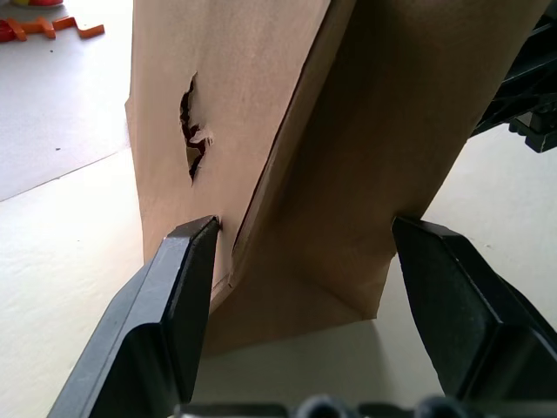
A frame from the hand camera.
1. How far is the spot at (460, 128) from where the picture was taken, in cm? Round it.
approx. 8 cm
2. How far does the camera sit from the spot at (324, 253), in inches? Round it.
approx. 4 in
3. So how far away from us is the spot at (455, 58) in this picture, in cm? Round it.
approx. 7 cm
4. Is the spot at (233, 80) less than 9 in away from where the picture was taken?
yes
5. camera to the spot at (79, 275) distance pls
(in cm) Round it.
approx. 16 cm
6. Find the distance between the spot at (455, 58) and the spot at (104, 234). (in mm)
approx. 169 mm
